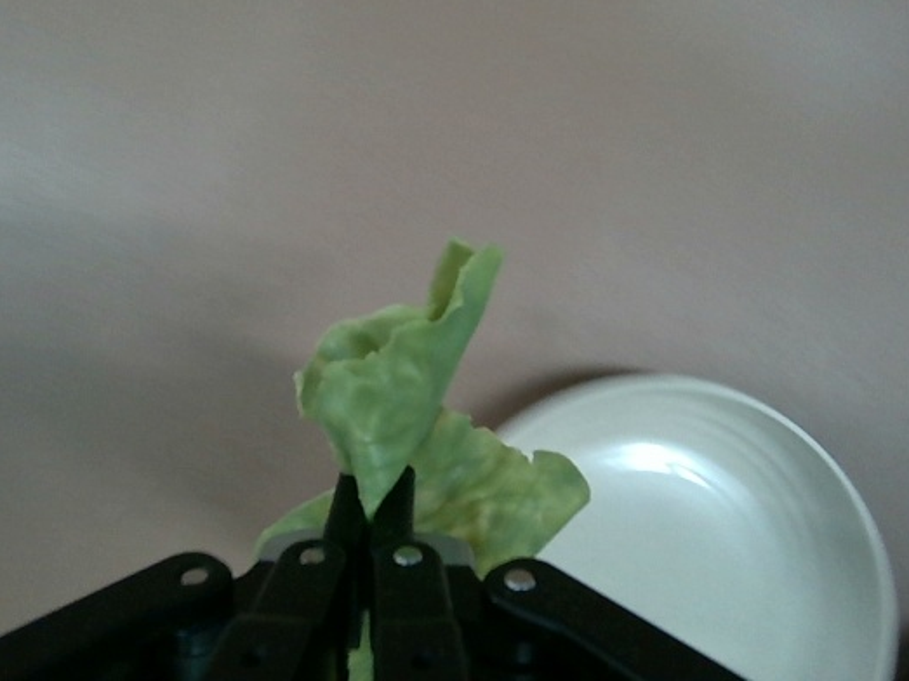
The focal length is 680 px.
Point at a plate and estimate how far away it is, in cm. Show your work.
Location: (723, 528)
Edge pixels: (530, 408), (895, 624)
Size in the image = sqrt((895 - 530)^2 + (624 - 408)^2) = 424 px
Physical size ≈ 18.7 cm
Distance from the camera = focal length * physical size / size in the image = 680 * 18.7 / 424 = 30.0 cm
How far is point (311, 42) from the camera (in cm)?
29.4
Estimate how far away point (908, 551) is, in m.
0.303
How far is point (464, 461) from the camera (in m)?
0.149
